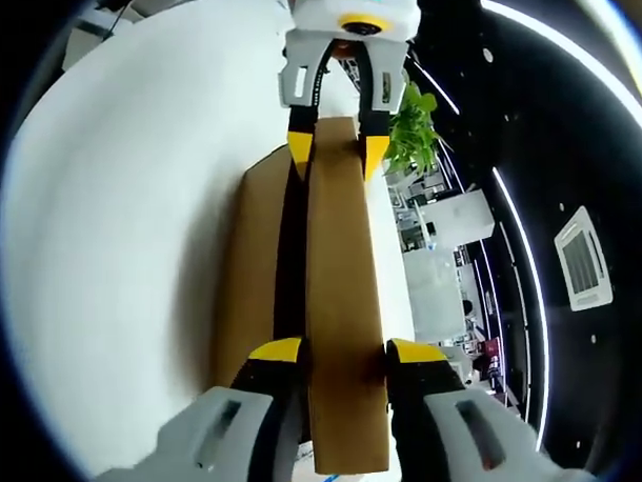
Check which of the surface at x=178, y=280 and the surface at x=425, y=167 is farther from the camera.
surface at x=425, y=167
How far from the camera would you say the surface at x=477, y=269 is? Use inches. Just the number.
175.0
Need to know the nearer one: the surface at x=179, y=140 or the surface at x=413, y=288.
surface at x=179, y=140
farther from camera: the surface at x=510, y=163 than the surface at x=311, y=249? Reply YES or NO.
YES.
Give me the direct distance from the surface at x=179, y=140 to the surface at x=178, y=280. Use inches. Just the number.
6.1
